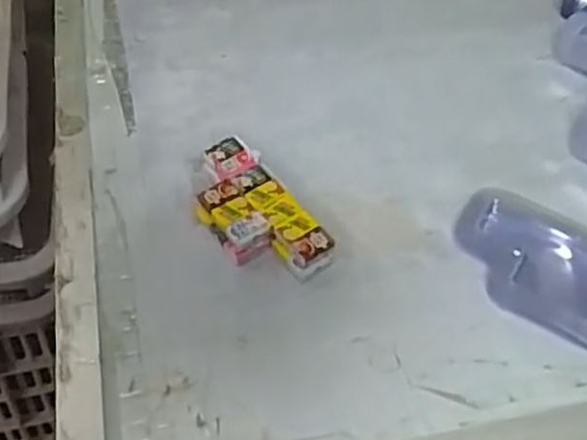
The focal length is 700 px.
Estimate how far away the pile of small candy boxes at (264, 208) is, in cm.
46.3
